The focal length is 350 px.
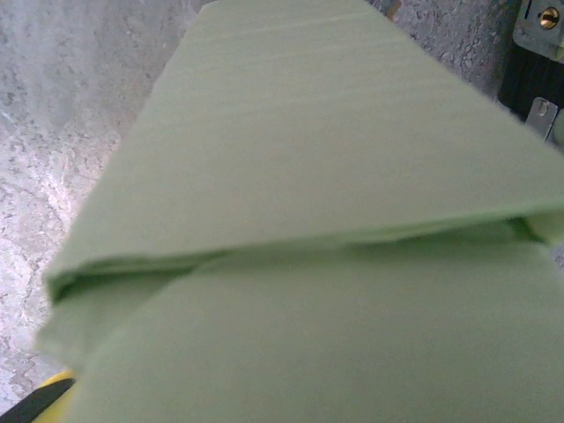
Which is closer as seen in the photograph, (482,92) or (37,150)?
(37,150)

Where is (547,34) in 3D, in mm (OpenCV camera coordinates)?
(81, -55, 106)

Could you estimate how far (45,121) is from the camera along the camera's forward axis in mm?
106

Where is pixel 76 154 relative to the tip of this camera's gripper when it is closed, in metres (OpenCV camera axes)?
(-0.072, -0.054, 0.022)

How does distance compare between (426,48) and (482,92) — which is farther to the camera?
(482,92)

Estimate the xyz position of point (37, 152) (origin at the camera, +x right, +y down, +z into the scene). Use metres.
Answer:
(-0.081, -0.020, 0.111)

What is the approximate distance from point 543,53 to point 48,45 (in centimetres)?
15.0

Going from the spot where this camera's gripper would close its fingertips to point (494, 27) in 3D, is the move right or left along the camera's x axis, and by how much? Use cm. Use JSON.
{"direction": "right", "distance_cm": 7.8}

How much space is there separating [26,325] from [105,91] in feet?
0.413

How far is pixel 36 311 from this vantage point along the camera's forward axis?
15.7 centimetres

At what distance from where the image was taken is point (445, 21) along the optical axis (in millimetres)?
122

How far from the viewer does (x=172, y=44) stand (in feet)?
0.336

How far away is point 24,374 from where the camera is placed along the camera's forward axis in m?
0.185

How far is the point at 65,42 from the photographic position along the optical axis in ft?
0.309

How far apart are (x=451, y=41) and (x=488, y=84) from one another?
0.032 metres

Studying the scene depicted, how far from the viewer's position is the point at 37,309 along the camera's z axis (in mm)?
156

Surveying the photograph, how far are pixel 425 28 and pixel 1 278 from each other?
0.624 feet

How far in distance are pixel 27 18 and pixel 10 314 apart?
0.129 meters

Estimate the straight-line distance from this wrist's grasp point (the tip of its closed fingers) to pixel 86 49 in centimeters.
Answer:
10.0

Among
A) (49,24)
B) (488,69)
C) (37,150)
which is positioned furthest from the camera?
(488,69)

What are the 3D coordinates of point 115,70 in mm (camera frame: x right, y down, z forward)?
(-51, -42, 102)

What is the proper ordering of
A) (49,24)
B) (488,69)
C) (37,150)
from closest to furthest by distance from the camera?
(49,24), (37,150), (488,69)

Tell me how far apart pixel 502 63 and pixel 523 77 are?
2.0 cm

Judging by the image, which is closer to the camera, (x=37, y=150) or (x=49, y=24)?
(x=49, y=24)

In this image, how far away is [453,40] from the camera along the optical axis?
0.420ft

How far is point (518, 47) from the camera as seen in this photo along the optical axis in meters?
0.124
